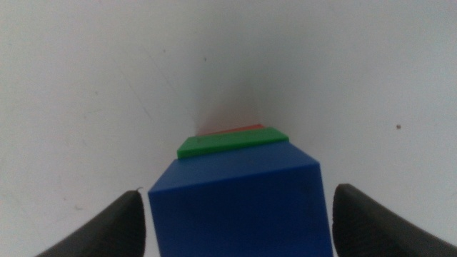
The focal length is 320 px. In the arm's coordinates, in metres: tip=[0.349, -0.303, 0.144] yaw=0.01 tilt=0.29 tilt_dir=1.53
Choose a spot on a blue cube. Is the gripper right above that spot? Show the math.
Blue cube: at (239, 207)
Where the gripper would land: (242, 207)
Offset right in the picture ~ -0.001 m
Offset up in the picture ~ 0.000 m
Picture right, in the arm's axes = (cos(yaw), sin(yaw)) = (cos(0.01), sin(0.01)) = (1.000, 0.010)
Picture up, in the arm's axes = (-sin(yaw), cos(yaw)) = (-0.010, 1.000)
Move = offset right * picture right + offset up * picture up = -0.001 * (1.000, 0.010) + 0.000 * (-0.010, 1.000) = (-0.001, 0.000) m
Goal = tip + move = (0.349, -0.303) + (-0.001, 0.000) = (0.348, -0.303) m
Distance to move = sqrt((-0.001)**2 + 0.000**2) = 0.001 m
Lined up (within 0.02 m)? 0.001 < 0.02, so yes
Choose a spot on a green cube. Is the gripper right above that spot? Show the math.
Green cube: at (232, 143)
Where the gripper would land: (242, 207)
Offset right in the picture ~ -0.001 m
Offset up in the picture ~ 0.014 m
Picture right, in the arm's axes = (cos(yaw), sin(yaw)) = (cos(0.01), sin(0.01)) = (1.000, 0.010)
Picture up, in the arm's axes = (-sin(yaw), cos(yaw)) = (-0.010, 1.000)
Move = offset right * picture right + offset up * picture up = -0.001 * (1.000, 0.010) + 0.014 * (-0.010, 1.000) = (-0.001, 0.014) m
Goal = tip + move = (0.349, -0.303) + (-0.001, 0.014) = (0.348, -0.289) m
Distance to move = sqrt((-0.001)**2 + 0.014**2) = 0.014 m
Lined up (within 0.02 m)? 0.014 < 0.02, so yes
